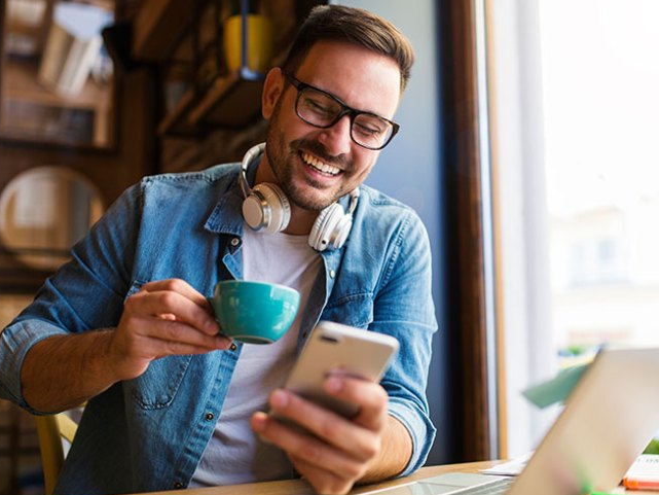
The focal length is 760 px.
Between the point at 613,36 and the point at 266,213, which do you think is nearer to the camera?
the point at 266,213

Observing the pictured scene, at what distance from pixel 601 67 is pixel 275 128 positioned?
1.02 m

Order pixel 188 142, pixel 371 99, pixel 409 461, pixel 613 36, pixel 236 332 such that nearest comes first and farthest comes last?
pixel 236 332, pixel 409 461, pixel 371 99, pixel 613 36, pixel 188 142

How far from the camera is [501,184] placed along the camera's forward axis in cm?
202

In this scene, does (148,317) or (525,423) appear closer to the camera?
(148,317)

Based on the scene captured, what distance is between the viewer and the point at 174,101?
363 centimetres

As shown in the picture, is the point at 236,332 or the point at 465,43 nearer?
the point at 236,332

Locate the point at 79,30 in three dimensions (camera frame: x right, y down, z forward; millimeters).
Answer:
(-1293, -1123, 3953)

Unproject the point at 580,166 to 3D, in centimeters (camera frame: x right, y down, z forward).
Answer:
(67, -22, 200)

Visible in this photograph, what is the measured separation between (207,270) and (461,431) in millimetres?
996

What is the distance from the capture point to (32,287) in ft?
12.0

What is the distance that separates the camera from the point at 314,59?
1.39 m

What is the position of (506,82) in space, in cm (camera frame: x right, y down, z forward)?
(48, -45, 206)

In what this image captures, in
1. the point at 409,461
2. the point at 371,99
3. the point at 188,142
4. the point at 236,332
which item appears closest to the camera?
the point at 236,332

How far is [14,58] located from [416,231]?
295cm

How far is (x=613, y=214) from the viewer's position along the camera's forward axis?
6.60 ft

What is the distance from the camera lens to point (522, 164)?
204 cm

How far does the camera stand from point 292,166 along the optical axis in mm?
1383

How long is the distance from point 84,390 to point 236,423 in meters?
0.31

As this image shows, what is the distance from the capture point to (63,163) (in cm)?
383

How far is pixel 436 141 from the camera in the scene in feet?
7.01

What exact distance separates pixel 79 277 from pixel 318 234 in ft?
1.41

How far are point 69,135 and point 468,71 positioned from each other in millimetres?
2448
